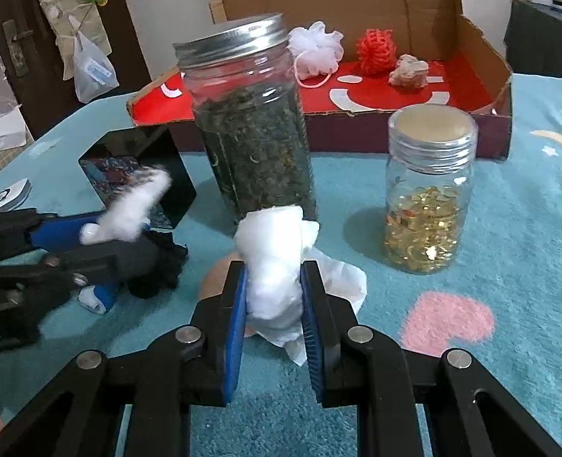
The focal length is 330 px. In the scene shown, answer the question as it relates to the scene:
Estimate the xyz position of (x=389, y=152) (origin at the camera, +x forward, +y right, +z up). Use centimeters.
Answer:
(13.6, 4.9, 3.3)

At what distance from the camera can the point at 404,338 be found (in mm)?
137

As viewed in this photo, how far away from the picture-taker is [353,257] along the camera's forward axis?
180 mm

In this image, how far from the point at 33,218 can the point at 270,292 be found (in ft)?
0.46

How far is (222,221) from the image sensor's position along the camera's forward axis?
226mm

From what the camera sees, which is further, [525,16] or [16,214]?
[525,16]

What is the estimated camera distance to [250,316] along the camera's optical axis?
4.39 inches

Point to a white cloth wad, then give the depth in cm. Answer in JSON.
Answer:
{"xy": [274, 269], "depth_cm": 11.2}

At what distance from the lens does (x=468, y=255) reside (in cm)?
16.0

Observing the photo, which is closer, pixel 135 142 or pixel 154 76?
pixel 135 142

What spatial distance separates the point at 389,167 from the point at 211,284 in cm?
10.8

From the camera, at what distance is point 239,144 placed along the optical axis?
15.1cm

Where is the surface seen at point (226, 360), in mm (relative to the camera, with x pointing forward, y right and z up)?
(75, -13, -33)

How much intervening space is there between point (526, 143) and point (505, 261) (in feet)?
0.47

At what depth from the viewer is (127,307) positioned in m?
0.18

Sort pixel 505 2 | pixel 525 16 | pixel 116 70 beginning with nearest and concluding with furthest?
pixel 525 16, pixel 505 2, pixel 116 70

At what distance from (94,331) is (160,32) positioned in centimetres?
171.9

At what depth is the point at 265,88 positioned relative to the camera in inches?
5.40
